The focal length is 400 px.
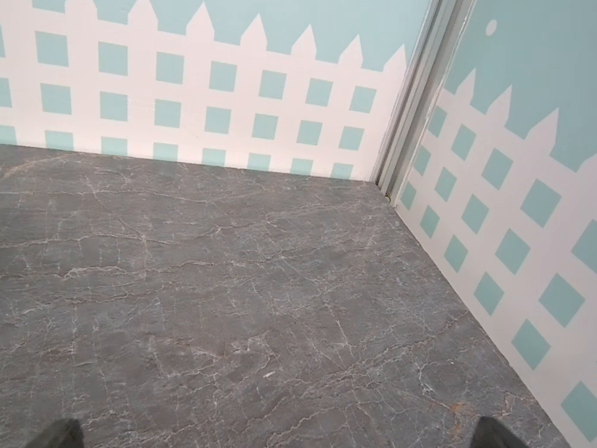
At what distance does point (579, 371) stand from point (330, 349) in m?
0.20

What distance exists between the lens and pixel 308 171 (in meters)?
0.55

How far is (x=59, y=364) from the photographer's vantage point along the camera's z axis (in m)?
0.23

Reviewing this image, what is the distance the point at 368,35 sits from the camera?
0.47 metres

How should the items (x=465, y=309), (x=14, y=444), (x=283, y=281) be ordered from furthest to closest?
(x=465, y=309) > (x=283, y=281) > (x=14, y=444)

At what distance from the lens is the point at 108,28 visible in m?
0.41

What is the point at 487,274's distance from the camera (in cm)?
41.3

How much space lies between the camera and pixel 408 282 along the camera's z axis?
0.38m

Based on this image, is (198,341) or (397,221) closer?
(198,341)

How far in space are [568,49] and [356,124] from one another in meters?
0.24

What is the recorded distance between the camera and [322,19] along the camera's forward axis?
454 mm

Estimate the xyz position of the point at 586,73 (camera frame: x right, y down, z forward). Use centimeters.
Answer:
(22.6, -11.1, 32.7)

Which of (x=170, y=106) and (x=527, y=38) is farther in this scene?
(x=170, y=106)

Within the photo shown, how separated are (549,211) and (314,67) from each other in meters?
0.29

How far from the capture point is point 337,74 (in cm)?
49.0

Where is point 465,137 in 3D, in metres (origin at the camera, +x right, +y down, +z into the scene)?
(0.183, -0.090, 0.451)

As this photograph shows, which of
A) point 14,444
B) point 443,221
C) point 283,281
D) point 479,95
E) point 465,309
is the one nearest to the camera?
point 14,444

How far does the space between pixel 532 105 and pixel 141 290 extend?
0.37 metres

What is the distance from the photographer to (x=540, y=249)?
1.174 feet

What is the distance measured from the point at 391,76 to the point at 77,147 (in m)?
0.39

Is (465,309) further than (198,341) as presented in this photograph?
Yes

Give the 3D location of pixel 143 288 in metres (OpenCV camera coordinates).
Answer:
(-0.116, 0.044, 0.290)

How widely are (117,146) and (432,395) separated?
0.41 metres
